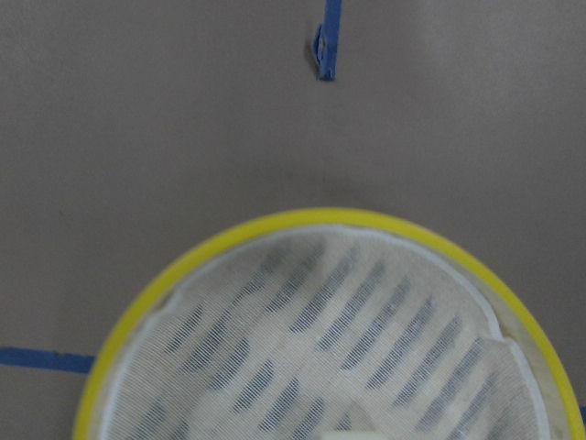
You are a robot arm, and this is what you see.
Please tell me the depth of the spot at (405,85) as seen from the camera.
11.2in

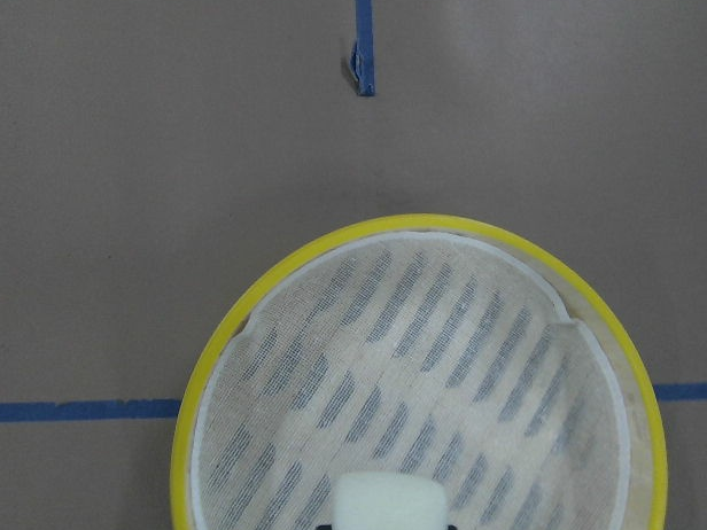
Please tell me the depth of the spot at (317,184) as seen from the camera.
12.7in

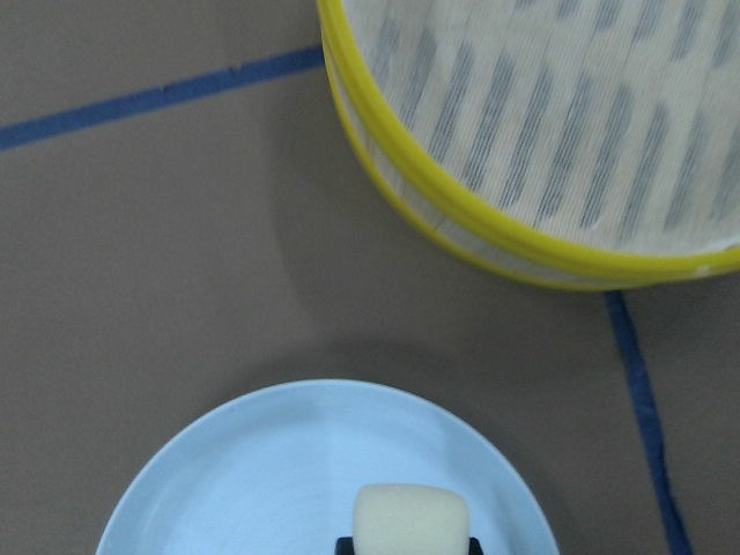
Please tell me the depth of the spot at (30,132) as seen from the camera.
10.0in

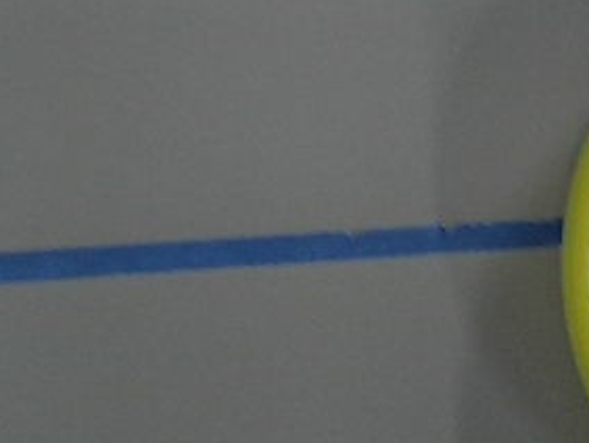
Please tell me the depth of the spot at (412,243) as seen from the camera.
12.5in

